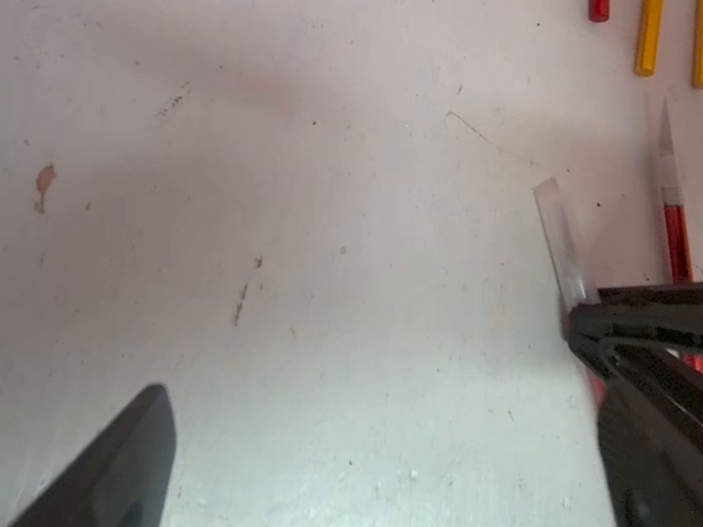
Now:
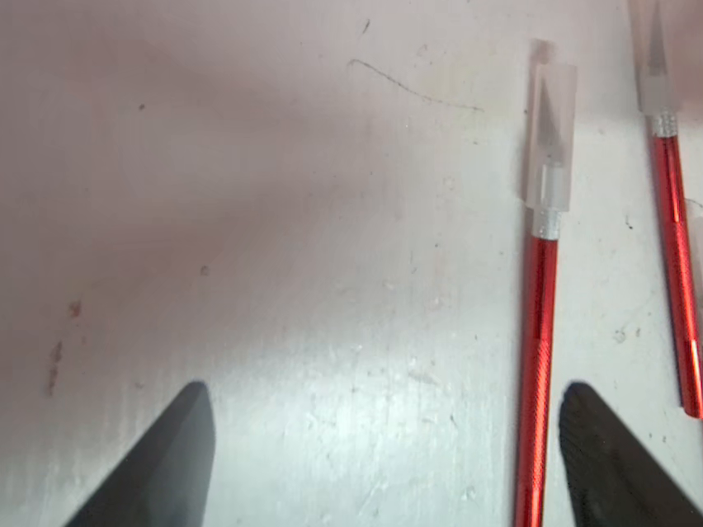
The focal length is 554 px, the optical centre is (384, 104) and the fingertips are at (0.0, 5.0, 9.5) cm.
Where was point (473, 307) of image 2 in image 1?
[528, 319]
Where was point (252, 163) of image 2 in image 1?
[379, 176]
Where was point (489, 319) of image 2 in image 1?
[539, 332]
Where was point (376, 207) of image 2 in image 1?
[461, 225]
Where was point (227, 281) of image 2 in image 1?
[357, 262]
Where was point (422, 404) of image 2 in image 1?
[488, 395]
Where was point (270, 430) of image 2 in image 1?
[377, 389]
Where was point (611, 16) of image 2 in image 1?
[631, 107]
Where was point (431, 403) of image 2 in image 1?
[494, 396]
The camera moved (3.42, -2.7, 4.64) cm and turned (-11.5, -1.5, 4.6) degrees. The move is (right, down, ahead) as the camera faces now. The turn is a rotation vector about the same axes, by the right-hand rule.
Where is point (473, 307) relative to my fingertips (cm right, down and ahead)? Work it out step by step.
Match in image 1: (528, 319)
Lens distortion: small
Corrected for the turn = (528, 319) rotated by (11.5, 1.5, -4.6) degrees = (547, 188)
Disparity in y = 188 - 307 = -119 px
Pixels from centre = 188 - 104 = 84 px
Depth = (focal length · move down - pixels from centre · move ahead) / disparity = (554 · (-2.7) - 84 · 4.64) / (-119) = (-1495.8 - 389.76) / (-119) = -1885.56 / (-119) = 15.8 cm
Right of the camera ≈ 2.6 cm
Down from the camera ≈ 5.5 cm
Offset = (right, down, depth) - fingertips = (2.6, 5.5, 15.8) - (0.0, 5.0, 9.5) = (2.6, 0.5, 6.3) cm
Between the fingers? no
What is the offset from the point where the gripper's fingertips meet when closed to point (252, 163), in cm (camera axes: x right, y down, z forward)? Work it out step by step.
Match in image 1: (379, 176)
Lens distortion: small
Corrected for the turn = (379, 176) rotated by (11.5, 1.5, -4.6) degrees = (395, 64)
Disparity in x = 395 - 252 = 143 px
Pixels from centre = 395 - 384 = 11 px
Depth = (focal length · move right - pixels from centre · move ahead) / disparity = (554 · 3.42 - 11 · 4.64) / 143 = (1894.68 - 51.04) / 143 = 1843.64 / 143 = 12.9 cm
Right of the camera = (x - centre x) · depth / focal length = (252 - 384) · 12.9 / 554 = -3.1 cm
Down from the camera = (y - centre y) · depth / focal length = (163 - 104) · 12.9 / 554 = 1.4 cm
Offset = (right, down, depth) - fingertips = (-3.1, 1.4, 12.9) - (0.0, 5.0, 9.5) = (-3.1, -3.6, 3.4) cm
Between the fingers? no
